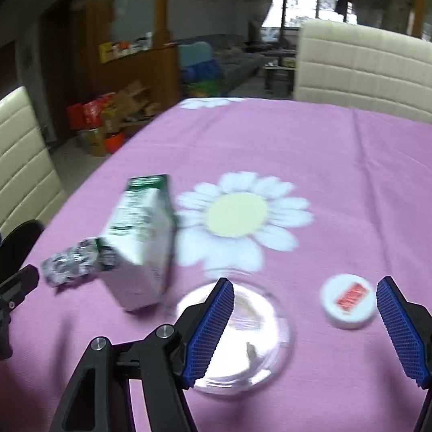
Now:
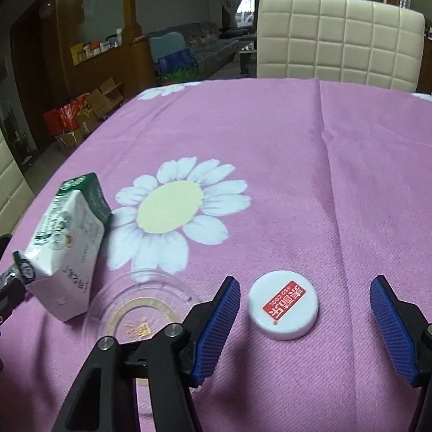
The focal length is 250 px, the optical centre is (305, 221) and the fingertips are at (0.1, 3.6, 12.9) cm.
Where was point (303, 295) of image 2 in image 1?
[365, 293]
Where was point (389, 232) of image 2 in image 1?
[425, 249]
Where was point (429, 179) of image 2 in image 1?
out of view
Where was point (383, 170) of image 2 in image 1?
[419, 199]
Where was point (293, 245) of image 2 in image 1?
[353, 256]
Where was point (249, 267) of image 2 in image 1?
[318, 271]
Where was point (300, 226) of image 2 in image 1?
[357, 240]
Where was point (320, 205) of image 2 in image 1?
[370, 225]
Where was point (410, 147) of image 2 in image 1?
out of view
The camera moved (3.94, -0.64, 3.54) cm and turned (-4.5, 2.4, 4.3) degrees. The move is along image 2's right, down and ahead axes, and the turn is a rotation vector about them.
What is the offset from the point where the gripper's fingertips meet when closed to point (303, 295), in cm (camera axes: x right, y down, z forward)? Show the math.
Same point in image 1: (365, 293)
Lens distortion: too large to triangulate
Depth by eye ≈ 13.0 cm
Right of the camera ≈ -0.1 cm
Down from the camera ≈ 4.0 cm
From the fingertips = (right, down, depth) − fingertips = (-0.1, 4.0, 13.0) − (0.1, 3.6, 12.9) = (-0.2, 0.4, 0.1) cm
Between the fingers? yes
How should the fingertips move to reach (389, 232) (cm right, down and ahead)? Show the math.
Same point in image 1: (425, 249)
Lens distortion: too large to triangulate
Depth by eye ≈ 17.9 cm
Right of the camera ≈ 6.2 cm
Down from the camera ≈ 0.8 cm
From the fingertips = (right, down, depth) − fingertips = (6.2, 0.8, 17.9) − (0.1, 3.6, 12.9) = (6.1, -2.8, 5.0) cm
Between the fingers? no
